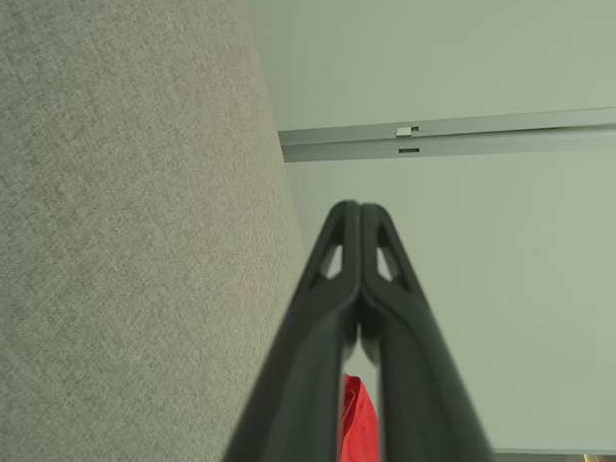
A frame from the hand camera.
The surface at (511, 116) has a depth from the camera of 753 mm.
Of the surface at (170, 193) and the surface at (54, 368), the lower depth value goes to the surface at (54, 368).
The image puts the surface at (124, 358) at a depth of 221 mm.
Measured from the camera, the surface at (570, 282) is 955 mm away.
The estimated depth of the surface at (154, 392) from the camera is 242 mm.
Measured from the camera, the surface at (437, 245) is 950 mm away.
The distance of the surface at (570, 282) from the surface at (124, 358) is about 958 mm.
